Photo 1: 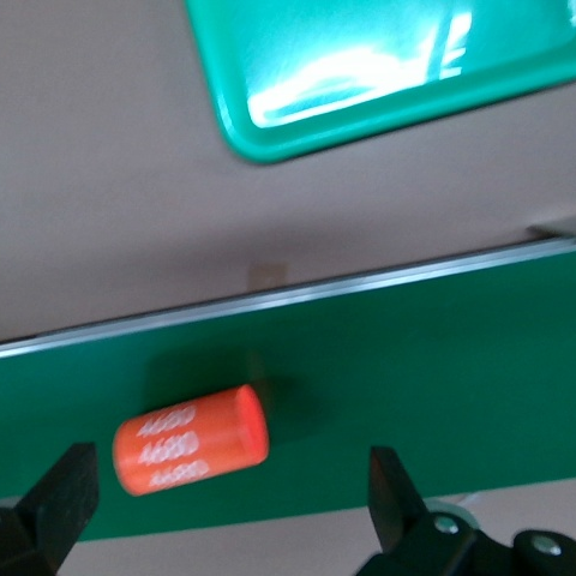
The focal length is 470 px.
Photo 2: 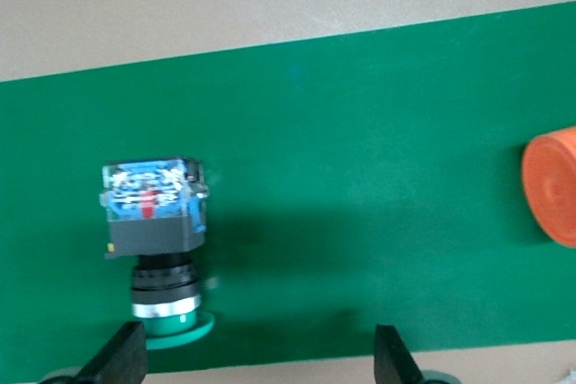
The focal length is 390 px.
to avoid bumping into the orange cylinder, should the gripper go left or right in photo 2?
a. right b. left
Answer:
b. left
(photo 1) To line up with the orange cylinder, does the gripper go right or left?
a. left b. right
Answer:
a. left
